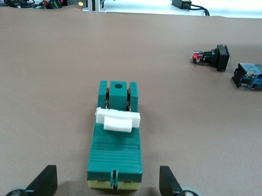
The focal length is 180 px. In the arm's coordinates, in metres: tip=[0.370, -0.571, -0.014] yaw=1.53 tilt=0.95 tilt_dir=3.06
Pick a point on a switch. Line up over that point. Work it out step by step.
Switch: pixel (116, 143)
Spot straight below the gripper: (108, 175)
Error right in the picture ≈ 0.008 m
Error up in the picture ≈ 0.012 m
Picture right, in the arm's axes = (cos(yaw), sin(yaw)) = (cos(1.53), sin(1.53)) = (0.041, 0.999)
Picture up, in the arm's axes = (-sin(yaw), cos(yaw)) = (-0.999, 0.041)
Move = error right × picture right + error up × picture up = 0.008 × (0.041, 0.999) + 0.012 × (-0.999, 0.041) = (-0.012, 0.008) m
New position = tip + move = (0.370, -0.571) + (-0.012, 0.008) = (0.358, -0.563) m
Length of the move = √((-0.012)² + 0.008²) = 0.014 m
Lined up to begin with (within 0.02 m)? 0.014 < 0.02, so yes
